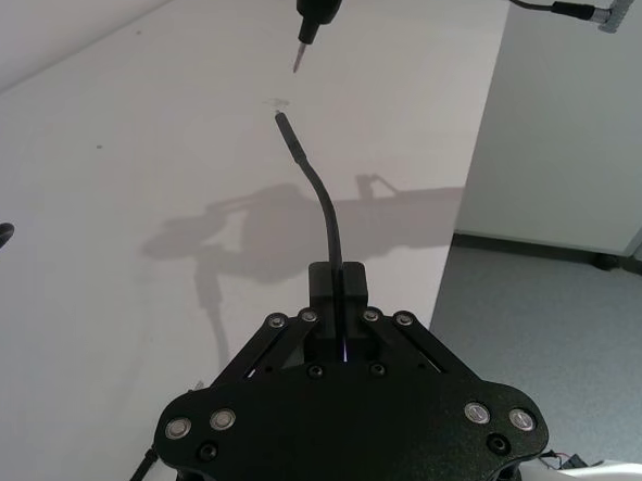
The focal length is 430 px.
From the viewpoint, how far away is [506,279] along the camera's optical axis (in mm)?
1298

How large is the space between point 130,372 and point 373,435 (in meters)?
0.20

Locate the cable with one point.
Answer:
(326, 201)

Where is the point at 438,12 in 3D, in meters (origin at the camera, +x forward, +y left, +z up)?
(0.652, -0.178, 0.347)

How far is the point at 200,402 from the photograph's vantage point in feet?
0.34

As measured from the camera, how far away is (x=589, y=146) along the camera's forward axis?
1.05m

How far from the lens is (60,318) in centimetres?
27.2

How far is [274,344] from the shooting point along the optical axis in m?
0.14

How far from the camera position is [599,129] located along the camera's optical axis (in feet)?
3.33

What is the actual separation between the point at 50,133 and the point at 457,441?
47.1 cm

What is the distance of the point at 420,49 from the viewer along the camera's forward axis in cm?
55.7

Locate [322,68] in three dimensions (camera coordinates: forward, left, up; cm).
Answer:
(51.9, -0.1, 20.7)

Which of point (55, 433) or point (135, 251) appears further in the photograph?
point (135, 251)

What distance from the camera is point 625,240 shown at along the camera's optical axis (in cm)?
122.0

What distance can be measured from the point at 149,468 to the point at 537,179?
120.0 cm

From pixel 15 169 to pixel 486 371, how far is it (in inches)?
42.33

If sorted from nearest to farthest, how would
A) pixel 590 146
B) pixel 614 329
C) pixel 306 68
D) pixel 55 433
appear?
pixel 55 433 → pixel 306 68 → pixel 590 146 → pixel 614 329

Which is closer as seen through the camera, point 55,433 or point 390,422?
point 390,422
